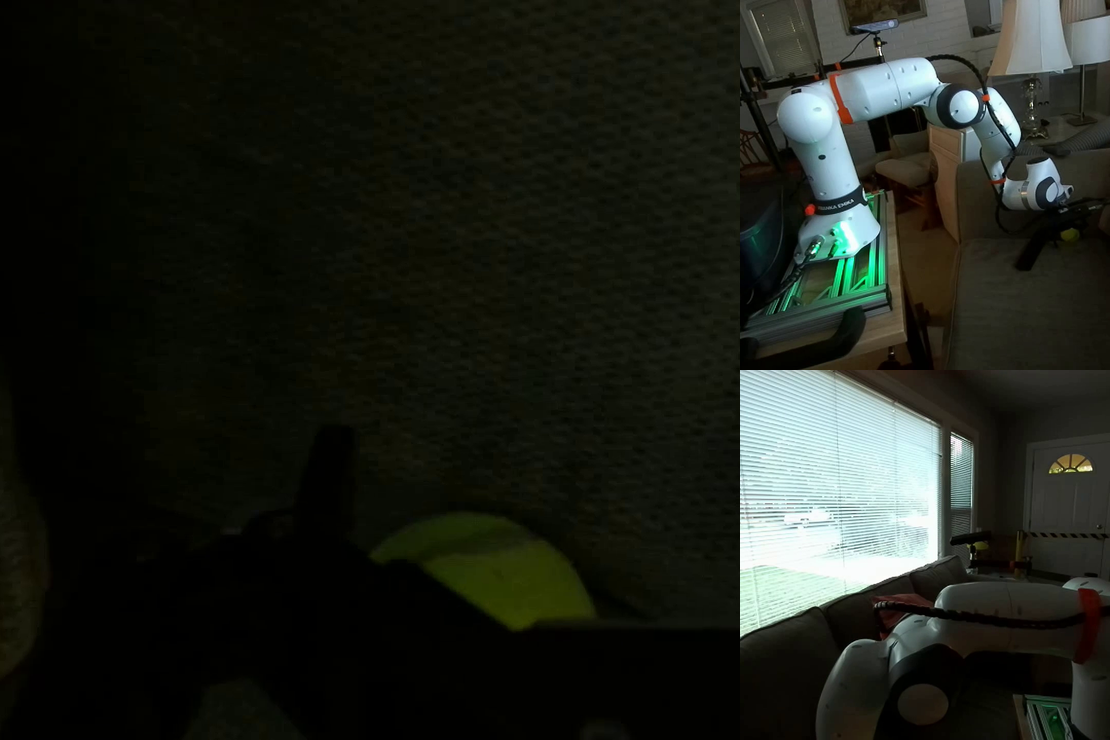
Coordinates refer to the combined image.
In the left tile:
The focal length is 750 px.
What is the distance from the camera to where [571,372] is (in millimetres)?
164

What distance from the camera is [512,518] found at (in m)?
0.180

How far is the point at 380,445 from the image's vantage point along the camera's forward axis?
0.185m

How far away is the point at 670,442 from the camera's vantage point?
6.38 inches

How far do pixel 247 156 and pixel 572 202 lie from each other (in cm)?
7.4

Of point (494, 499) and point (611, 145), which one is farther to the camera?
point (494, 499)

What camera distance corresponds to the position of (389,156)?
6.45 inches

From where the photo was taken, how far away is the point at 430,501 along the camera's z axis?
188 mm

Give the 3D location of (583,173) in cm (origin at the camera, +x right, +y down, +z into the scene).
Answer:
(4.4, -4.0, 15.4)

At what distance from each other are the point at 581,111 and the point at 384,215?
47mm

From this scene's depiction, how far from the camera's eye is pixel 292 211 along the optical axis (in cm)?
17.3

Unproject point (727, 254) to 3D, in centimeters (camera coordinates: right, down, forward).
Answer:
(7.3, -2.3, 15.0)

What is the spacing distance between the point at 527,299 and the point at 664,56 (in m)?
0.054

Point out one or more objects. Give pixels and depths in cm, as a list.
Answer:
- yellow-green ball (504, 570): 16.6 cm

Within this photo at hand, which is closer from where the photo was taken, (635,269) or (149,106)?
(635,269)

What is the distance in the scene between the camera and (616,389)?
0.534 feet

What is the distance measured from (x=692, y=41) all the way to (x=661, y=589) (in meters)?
0.118

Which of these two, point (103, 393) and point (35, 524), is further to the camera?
point (103, 393)
